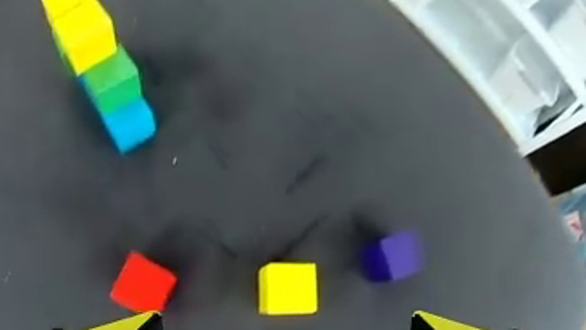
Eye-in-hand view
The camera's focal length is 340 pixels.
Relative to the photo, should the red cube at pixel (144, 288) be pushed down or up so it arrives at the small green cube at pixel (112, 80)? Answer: up
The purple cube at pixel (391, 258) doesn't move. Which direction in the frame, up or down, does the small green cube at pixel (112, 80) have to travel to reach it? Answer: down
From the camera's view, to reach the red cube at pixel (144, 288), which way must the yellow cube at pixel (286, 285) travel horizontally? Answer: left
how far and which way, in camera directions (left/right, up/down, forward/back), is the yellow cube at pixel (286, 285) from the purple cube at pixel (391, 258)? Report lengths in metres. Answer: left 0.071, down 0.011 and back 0.027
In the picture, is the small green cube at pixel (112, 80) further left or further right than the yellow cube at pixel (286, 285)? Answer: left
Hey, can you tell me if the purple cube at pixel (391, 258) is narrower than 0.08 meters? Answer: yep
